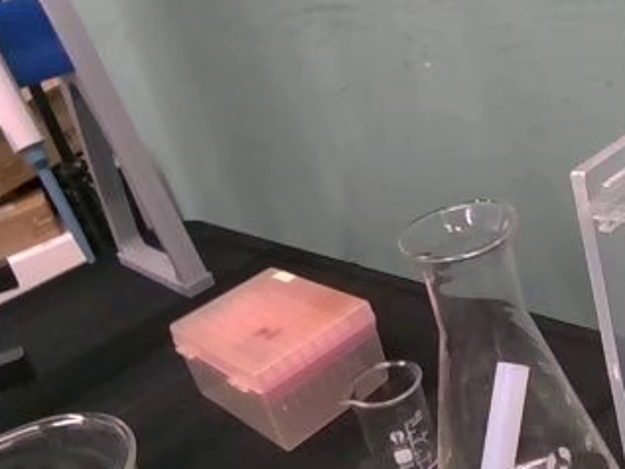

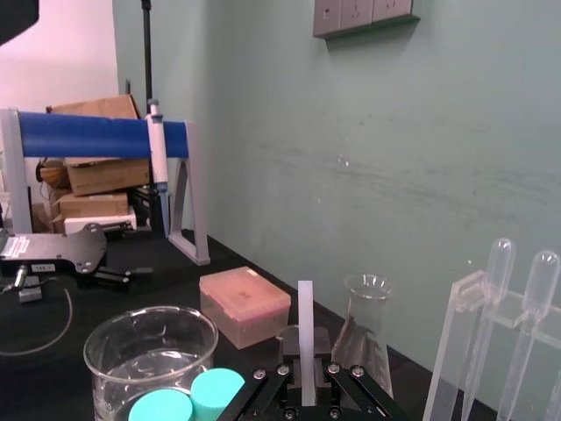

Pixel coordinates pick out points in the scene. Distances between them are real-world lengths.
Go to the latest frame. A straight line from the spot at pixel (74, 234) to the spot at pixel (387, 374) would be 37.5 centimetres long.
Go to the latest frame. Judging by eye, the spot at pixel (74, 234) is 40.4 centimetres from the camera.
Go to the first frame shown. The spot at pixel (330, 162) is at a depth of 116.1 centimetres.
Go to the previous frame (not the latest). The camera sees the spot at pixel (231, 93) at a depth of 130.9 centimetres.
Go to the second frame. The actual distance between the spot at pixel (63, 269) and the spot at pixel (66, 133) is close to 26.7 centimetres.
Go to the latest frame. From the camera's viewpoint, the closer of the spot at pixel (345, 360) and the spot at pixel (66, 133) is the spot at pixel (345, 360).
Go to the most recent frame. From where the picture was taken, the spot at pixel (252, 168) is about 116.2 centimetres away.
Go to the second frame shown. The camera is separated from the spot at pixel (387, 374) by 32.0 centimetres.
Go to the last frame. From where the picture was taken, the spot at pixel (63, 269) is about 37.7 centimetres away.
